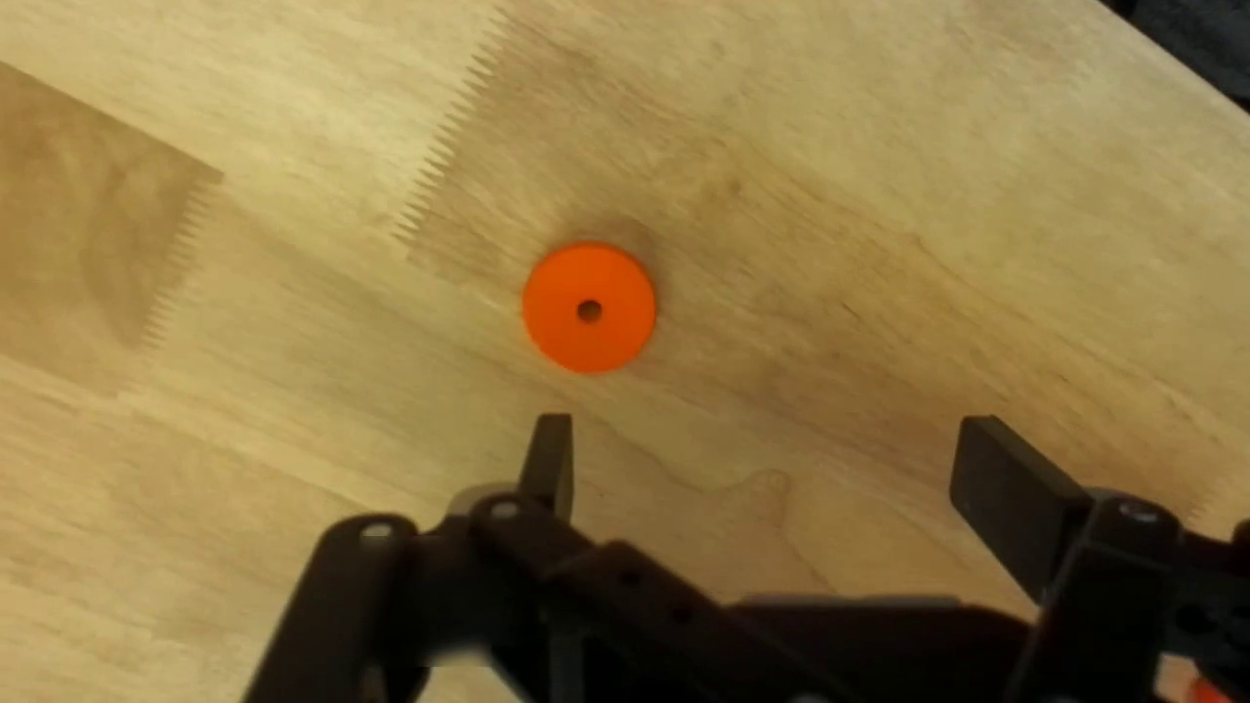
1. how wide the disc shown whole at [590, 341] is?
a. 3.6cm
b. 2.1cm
a.
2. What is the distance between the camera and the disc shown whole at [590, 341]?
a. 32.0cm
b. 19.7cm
b.
